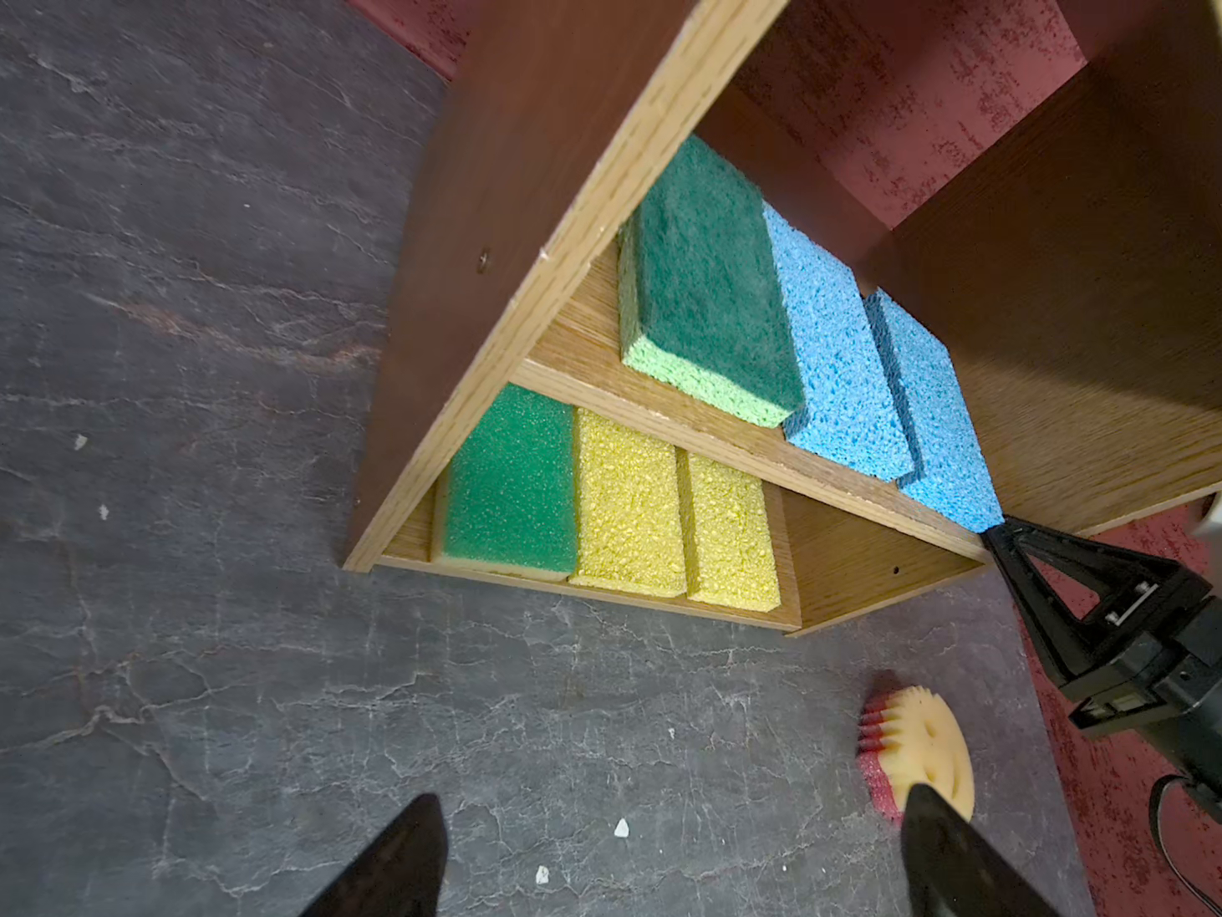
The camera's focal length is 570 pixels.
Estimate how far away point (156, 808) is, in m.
0.20
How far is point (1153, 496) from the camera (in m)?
0.29
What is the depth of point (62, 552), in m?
0.21
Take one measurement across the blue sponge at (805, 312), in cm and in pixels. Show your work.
Actual size ≈ 12.6 cm
Opposite edges: (773, 209), (856, 470)
Size in the image = √((856 - 773)² + (470 - 209)²) = 274 px
